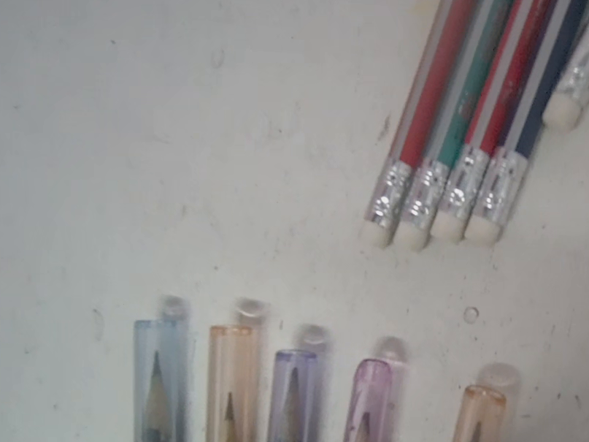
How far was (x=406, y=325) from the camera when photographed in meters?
0.113

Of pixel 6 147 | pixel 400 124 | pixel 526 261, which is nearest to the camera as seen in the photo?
pixel 526 261

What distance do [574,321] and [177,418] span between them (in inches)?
4.29

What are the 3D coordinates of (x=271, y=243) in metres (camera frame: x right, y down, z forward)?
(-0.005, 0.006, 0.137)

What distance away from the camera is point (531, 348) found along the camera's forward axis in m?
0.095

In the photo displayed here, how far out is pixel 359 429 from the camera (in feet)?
0.373

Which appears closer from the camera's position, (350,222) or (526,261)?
(526,261)

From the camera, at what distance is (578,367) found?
0.089 m

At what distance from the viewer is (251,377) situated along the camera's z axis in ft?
0.440

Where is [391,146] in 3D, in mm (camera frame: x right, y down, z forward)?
(24, -16, 120)

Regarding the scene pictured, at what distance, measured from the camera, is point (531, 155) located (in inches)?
4.03

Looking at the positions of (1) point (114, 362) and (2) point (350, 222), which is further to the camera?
(1) point (114, 362)

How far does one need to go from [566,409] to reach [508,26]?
0.081 meters

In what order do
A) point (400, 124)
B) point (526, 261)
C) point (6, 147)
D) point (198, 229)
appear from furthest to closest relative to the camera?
point (6, 147), point (198, 229), point (400, 124), point (526, 261)

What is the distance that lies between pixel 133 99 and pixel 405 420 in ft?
0.385

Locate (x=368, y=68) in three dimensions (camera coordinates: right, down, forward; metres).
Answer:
(0.020, -0.035, 0.129)

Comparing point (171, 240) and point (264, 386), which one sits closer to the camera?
point (264, 386)

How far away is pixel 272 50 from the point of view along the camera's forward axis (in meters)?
0.146

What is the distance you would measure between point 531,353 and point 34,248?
155 mm

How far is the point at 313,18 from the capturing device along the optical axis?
14.0 centimetres

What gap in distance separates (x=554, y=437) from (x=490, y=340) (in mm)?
24

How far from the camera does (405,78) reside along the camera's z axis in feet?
0.405

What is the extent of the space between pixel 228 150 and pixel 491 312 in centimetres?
8.3
